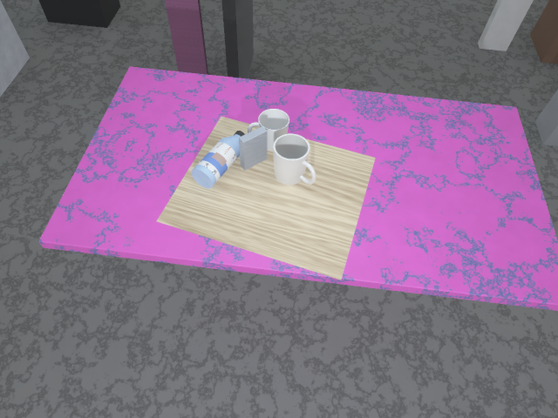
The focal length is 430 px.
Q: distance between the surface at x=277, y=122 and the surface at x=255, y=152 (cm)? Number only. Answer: 12.4
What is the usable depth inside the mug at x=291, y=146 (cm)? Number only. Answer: 8.8
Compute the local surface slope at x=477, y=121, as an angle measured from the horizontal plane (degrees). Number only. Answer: 0
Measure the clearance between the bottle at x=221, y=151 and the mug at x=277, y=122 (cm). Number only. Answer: 0.8
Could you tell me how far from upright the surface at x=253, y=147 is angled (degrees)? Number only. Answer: 0
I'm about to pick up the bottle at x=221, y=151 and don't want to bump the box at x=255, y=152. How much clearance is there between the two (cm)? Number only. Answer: 0.8
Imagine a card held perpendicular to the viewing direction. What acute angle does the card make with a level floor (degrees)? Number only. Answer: 35
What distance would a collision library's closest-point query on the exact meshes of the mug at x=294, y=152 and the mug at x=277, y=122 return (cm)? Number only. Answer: 3.4
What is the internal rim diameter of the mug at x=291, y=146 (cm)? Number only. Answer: 7.5
